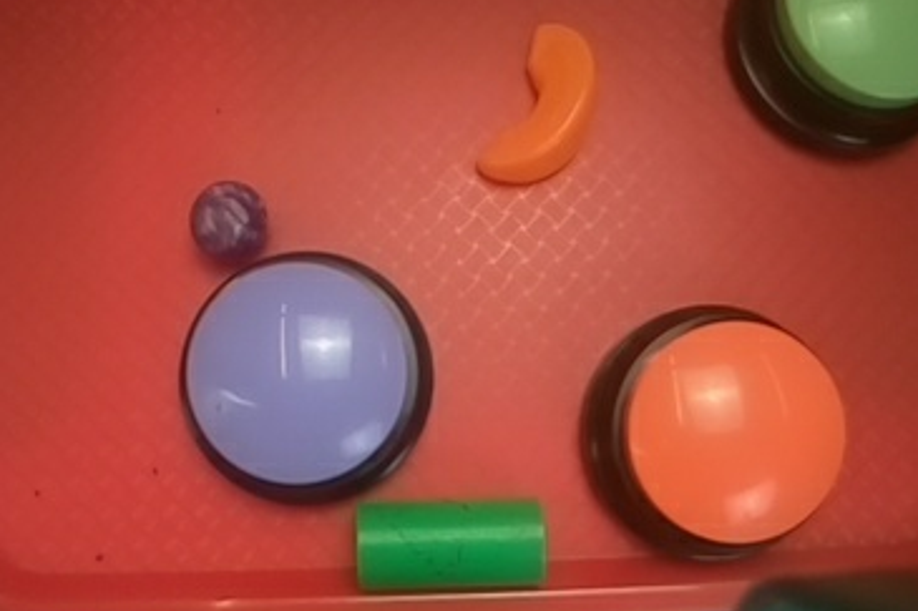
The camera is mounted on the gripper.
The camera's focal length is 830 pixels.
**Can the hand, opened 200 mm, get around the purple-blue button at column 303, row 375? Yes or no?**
yes

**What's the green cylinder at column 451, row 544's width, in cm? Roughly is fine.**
around 3 cm

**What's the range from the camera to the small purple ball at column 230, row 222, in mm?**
around 283 mm

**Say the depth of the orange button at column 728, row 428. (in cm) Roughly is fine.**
around 27 cm

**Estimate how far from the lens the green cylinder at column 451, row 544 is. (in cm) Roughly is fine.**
around 27 cm

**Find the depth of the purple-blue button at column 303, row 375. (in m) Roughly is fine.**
around 0.27 m

